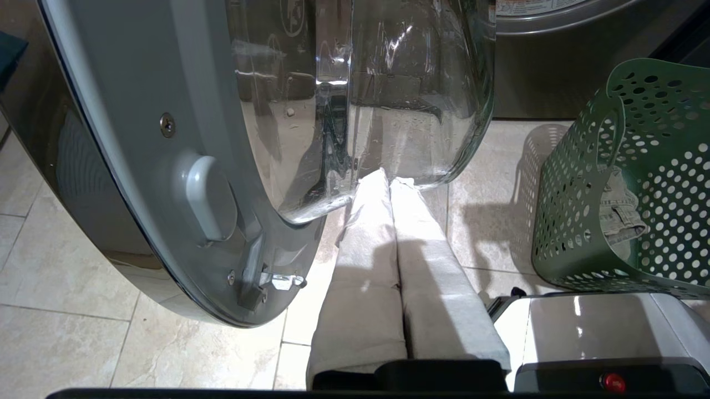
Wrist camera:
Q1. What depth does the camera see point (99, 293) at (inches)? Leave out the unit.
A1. 31.6

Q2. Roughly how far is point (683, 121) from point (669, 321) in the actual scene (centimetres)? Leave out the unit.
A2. 40.8

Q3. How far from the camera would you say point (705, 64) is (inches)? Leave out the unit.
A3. 26.7

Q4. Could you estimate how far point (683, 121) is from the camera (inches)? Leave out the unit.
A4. 26.7

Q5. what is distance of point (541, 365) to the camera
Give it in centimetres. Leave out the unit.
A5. 49.9

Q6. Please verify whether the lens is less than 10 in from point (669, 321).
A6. No.

